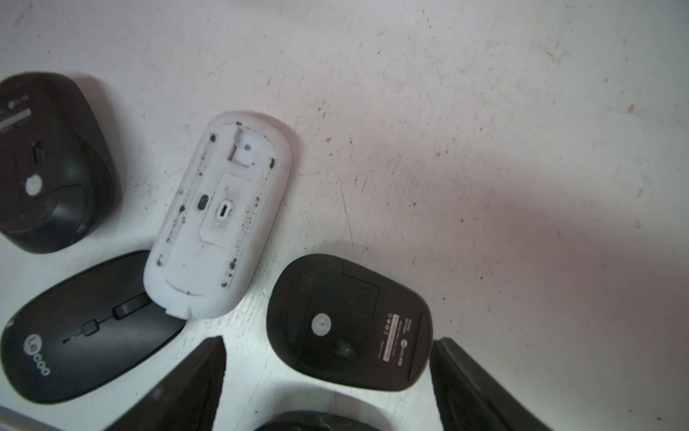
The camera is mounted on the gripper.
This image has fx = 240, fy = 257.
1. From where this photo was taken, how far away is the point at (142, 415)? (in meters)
0.061
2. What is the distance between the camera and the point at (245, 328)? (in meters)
0.158
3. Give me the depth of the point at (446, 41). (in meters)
0.177
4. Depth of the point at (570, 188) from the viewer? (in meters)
0.177
